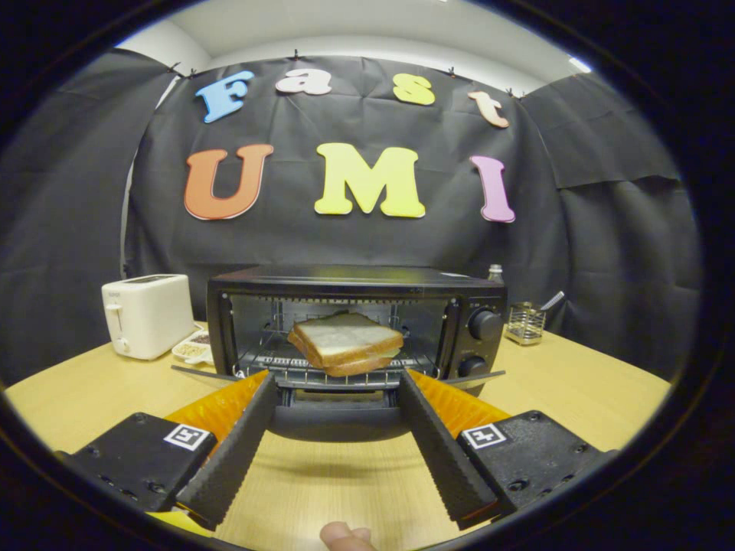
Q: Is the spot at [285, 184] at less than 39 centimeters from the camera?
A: No.
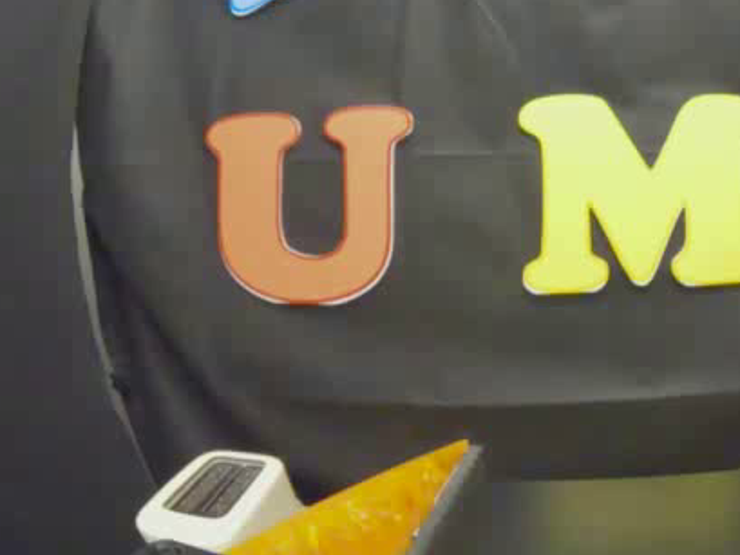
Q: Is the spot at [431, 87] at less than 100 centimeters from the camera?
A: Yes.
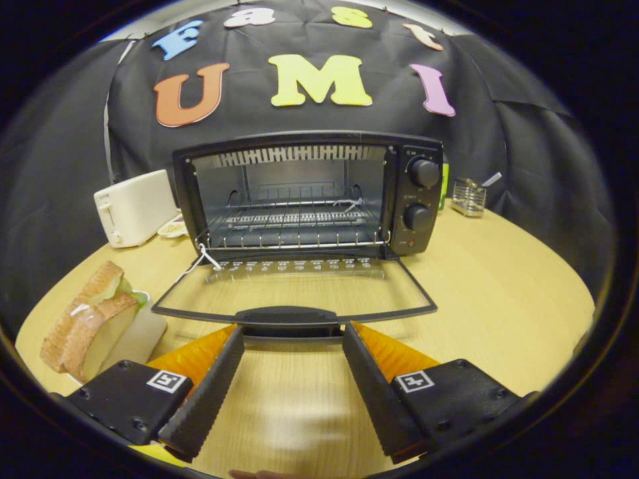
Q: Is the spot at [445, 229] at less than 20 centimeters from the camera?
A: No.
